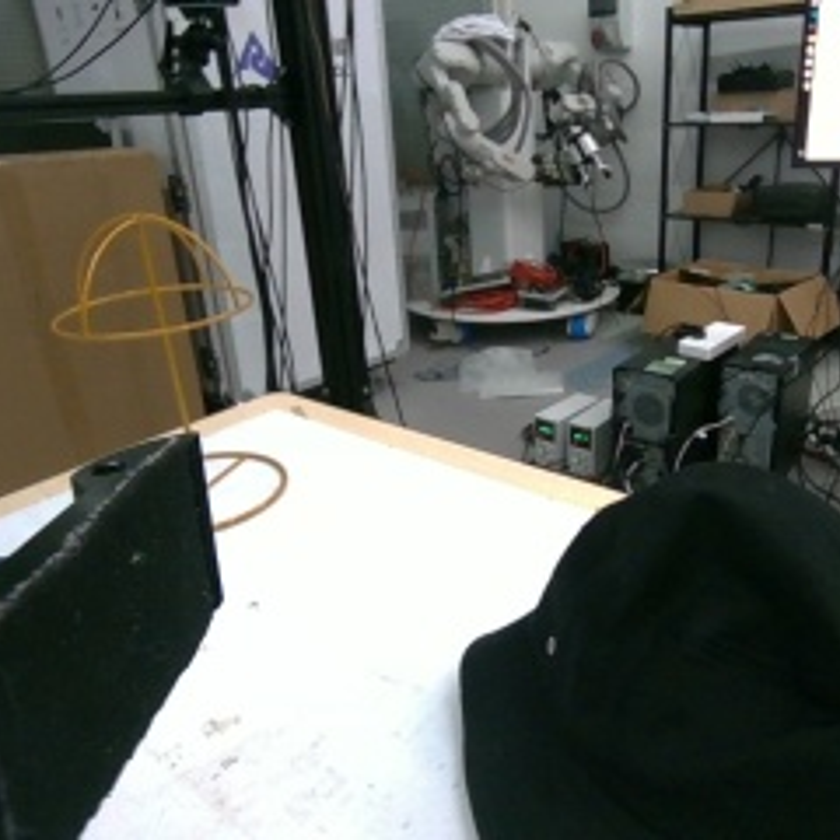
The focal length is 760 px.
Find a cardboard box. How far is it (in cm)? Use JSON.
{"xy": [764, 299], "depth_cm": 258.5}
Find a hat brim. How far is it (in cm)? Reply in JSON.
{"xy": [537, 796], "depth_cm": 35.1}
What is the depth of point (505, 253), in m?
3.349
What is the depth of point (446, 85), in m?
2.884
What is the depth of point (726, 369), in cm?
186.3
